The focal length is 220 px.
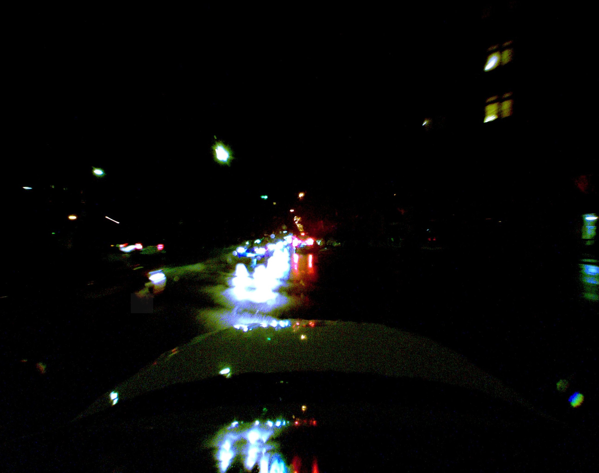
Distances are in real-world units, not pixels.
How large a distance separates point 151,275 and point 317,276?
16.5 feet

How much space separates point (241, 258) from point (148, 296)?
8.82 meters

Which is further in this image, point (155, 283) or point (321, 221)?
point (321, 221)

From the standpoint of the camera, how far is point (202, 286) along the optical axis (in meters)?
6.73

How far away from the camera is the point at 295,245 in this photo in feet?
77.6

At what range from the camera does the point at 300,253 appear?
2350cm

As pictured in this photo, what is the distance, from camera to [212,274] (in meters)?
8.76

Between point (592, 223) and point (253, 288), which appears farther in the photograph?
point (592, 223)

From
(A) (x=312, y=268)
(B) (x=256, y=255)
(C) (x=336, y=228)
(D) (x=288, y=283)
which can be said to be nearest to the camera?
(D) (x=288, y=283)

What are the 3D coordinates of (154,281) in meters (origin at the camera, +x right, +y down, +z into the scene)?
(-3.32, 1.02, 4.98)

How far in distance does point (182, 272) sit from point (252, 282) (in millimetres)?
3926

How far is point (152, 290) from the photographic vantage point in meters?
4.99

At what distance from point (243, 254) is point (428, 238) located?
13934 millimetres

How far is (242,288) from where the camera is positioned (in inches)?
254

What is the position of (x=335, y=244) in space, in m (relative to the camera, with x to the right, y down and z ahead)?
(4.12, 1.12, 28.63)

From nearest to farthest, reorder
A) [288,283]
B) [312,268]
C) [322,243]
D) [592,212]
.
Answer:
[288,283]
[312,268]
[592,212]
[322,243]

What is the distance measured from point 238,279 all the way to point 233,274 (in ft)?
3.53

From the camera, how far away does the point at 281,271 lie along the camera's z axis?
933cm

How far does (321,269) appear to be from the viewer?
31.8 feet

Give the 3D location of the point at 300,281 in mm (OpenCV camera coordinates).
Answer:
(-108, 1482, 7204)

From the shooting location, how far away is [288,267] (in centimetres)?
1069

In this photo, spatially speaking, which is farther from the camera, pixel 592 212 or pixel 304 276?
pixel 592 212

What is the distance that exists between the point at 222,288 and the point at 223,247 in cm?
2839
